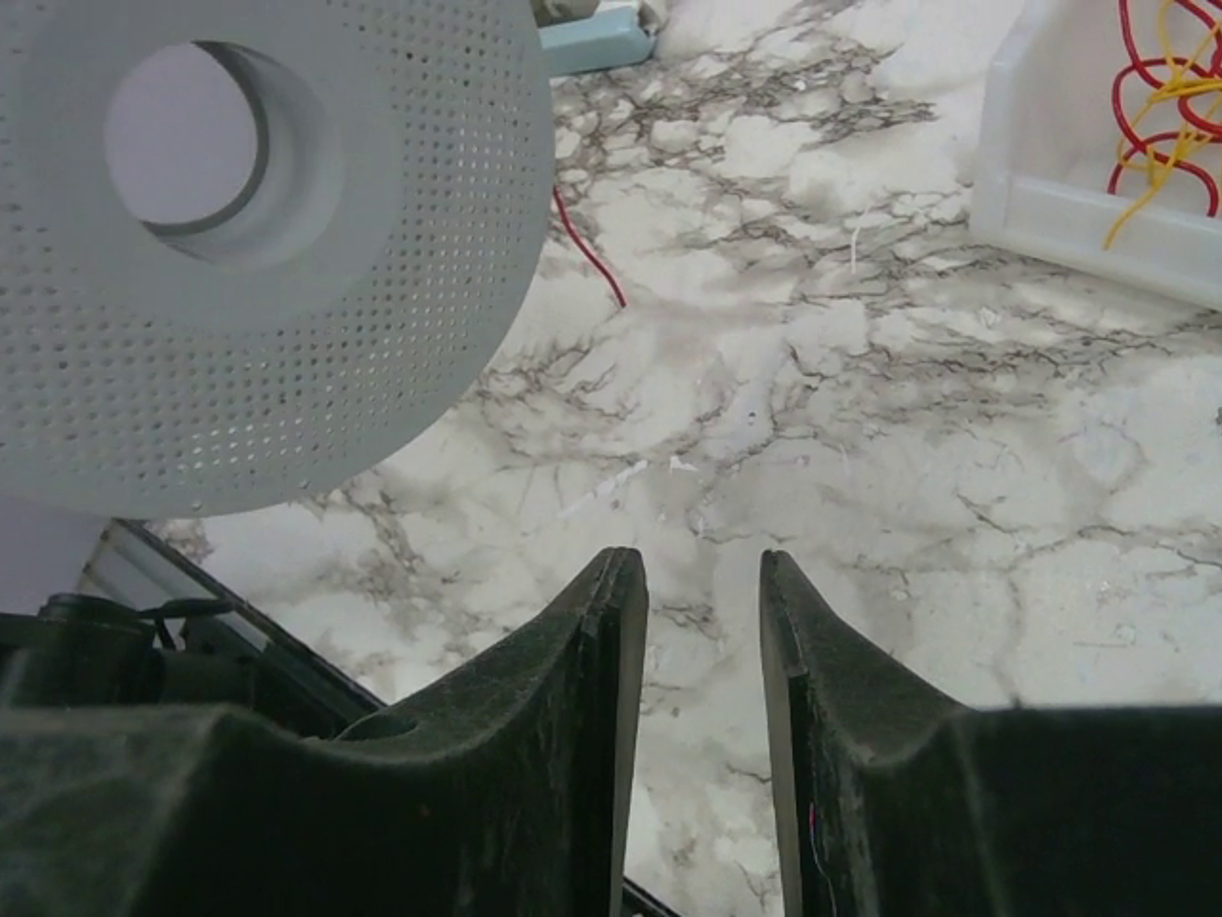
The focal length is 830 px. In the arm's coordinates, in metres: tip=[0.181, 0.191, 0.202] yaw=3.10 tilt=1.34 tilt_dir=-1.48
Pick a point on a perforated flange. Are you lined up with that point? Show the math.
Perforated flange: pixel (168, 373)
Going straight down, the gripper lands at: (975, 708)
Gap right in the picture: about -0.138 m
Gap up in the picture: about 0.063 m
Picture right, in the arm's axes = (cos(yaw), sin(yaw)) = (cos(3.10), sin(3.10)) = (-0.999, 0.042)
Picture up, in the arm's axes = (-sin(yaw), cos(yaw)) = (-0.042, -0.999)
Move = gap right * picture right + gap up * picture up = -0.138 * (-0.999, 0.042) + 0.063 * (-0.042, -0.999) = (0.135, -0.069) m
Goal = tip + move = (0.181, 0.191) + (0.135, -0.069) = (0.316, 0.122) m
Length of the move = sqrt(0.135^2 + (-0.069)^2) = 0.152 m
Lined up (within 0.02 m)? 0.152 >= 0.02, so no
